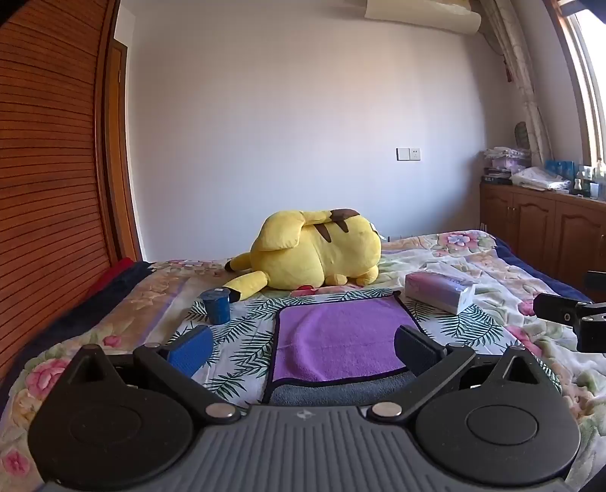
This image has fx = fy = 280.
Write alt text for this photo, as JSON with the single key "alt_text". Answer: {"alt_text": "A bedroom seen from above a black gripper, with a bed covered in patterned fabric and a plush toy lying on it near a plain pale wall."}
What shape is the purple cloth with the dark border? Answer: The purple cloth is roughly rectangular.
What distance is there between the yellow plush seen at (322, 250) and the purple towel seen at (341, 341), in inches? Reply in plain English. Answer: It comes to 13.5 inches.
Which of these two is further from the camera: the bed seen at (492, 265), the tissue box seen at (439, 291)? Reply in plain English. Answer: The bed is the more distant one.
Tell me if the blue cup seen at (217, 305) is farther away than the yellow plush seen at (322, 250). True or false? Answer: false
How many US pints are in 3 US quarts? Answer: There are 6 US pints in 3 US quarts.
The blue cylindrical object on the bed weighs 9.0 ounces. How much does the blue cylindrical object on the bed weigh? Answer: It weighs 9.0 ounces.
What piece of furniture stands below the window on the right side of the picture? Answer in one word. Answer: Cabinet
